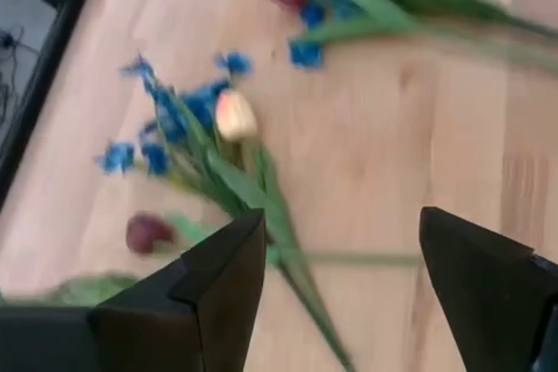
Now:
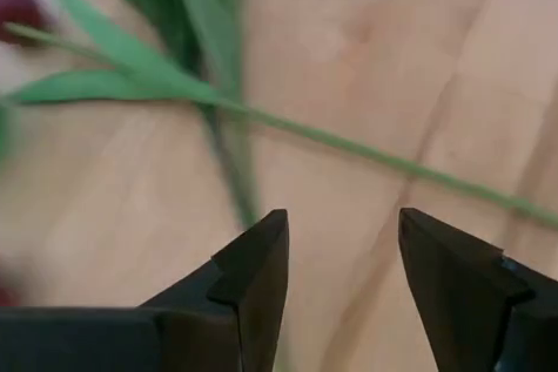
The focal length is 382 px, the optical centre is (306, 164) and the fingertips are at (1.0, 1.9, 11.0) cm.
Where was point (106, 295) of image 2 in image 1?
out of view
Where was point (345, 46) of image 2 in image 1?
[351, 183]
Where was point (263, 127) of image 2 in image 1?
[317, 266]
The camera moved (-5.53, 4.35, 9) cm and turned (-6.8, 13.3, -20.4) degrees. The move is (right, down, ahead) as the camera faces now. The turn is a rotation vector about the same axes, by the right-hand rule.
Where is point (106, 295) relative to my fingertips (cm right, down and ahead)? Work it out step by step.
Match in image 1: out of view, so can't triangulate
Estimated depth ~ 17.1 cm
Right of the camera ~ -9.1 cm
Down from the camera ~ 5.9 cm
From the fingertips = (right, down, depth) - fingertips = (-9.1, 5.9, 17.1) - (1.0, 1.9, 11.0) = (-10.1, 4.0, 6.1) cm
Between the fingers? no
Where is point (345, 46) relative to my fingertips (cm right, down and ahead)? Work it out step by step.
Match in image 1: (351, 183)
Lens distortion: small
With the camera's turn undone = (351, 183) rotated by (6.8, -13.3, 20.4) degrees = (262, 137)
Parallax in y = 137 - 46 = 91 px
Pixels from centre = 137 - 164 = -27 px
Depth = (focal length * move down - pixels from centre * move ahead) / parallax = (382 * 4.35 - (-27) * 9) / 91 = (1661.7 - (-243)) / 91 = 1904.7 / 91 = 20.9 cm
Right of the camera = (x - centre x) * depth / focal length = (345 - 306) * 20.9 / 382 = 2.1 cm
Down from the camera = (y - centre y) * depth / focal length = (46 - 164) * 20.9 / 382 = -6.5 cm
From the fingertips = (right, down, depth) - fingertips = (2.1, -6.5, 20.9) - (1.0, 1.9, 11.0) = (1.1, -8.4, 9.9) cm
Between the fingers? no
